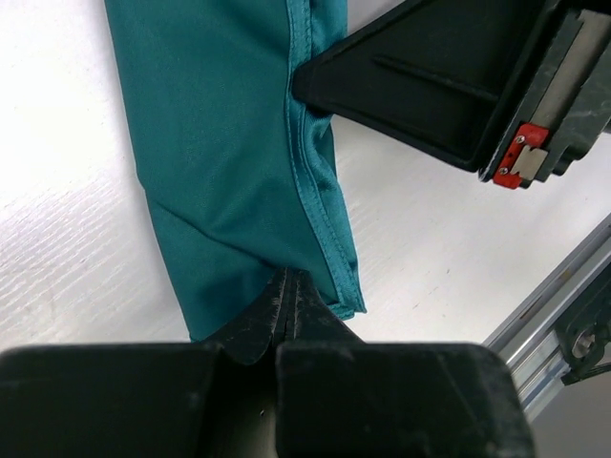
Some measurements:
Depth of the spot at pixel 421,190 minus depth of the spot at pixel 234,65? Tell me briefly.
65 millimetres farther.
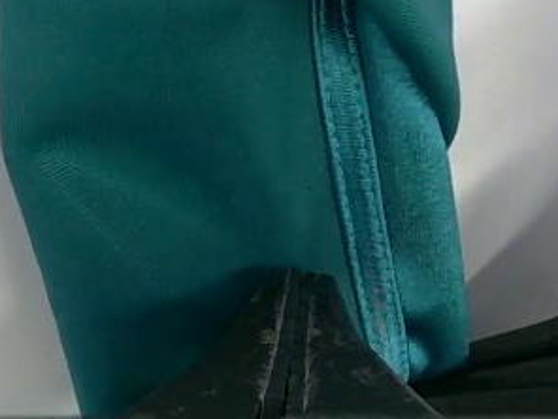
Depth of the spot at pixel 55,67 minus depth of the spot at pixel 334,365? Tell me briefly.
22 millimetres farther.
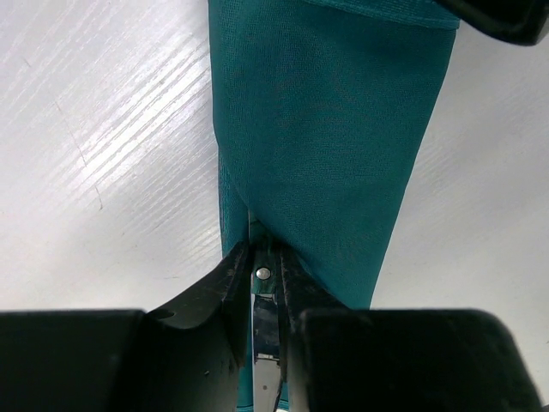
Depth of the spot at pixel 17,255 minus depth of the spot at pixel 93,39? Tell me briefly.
45 millimetres farther.
